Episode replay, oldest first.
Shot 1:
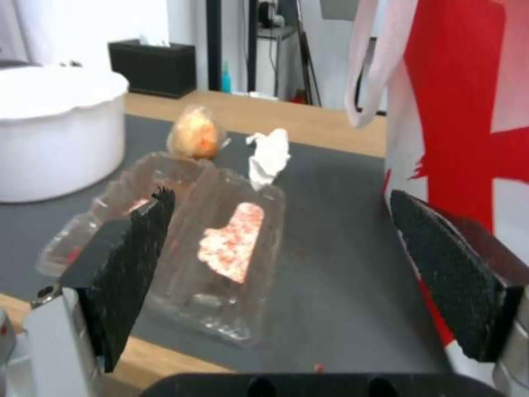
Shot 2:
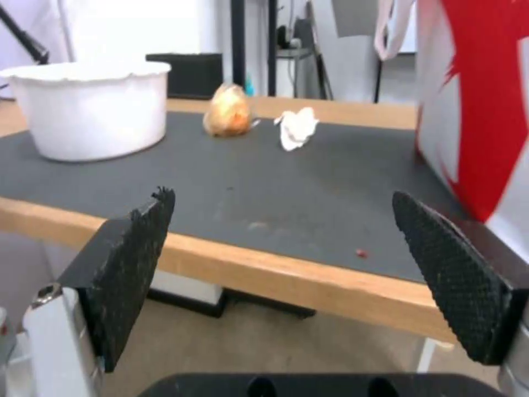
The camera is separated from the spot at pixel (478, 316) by 7.8 cm.
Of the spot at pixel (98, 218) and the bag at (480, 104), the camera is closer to the bag at (480, 104).
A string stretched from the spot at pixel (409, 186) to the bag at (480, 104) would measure 13.4 cm.
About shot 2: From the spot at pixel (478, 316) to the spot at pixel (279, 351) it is 113.3 cm.
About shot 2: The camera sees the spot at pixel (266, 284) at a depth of 22.6 cm.
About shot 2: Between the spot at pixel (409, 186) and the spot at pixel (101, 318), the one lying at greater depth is the spot at pixel (409, 186).
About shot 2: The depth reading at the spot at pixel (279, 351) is 111.3 cm.
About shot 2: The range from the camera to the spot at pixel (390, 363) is 107.2 cm.
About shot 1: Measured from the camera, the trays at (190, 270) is 28.1 cm away.
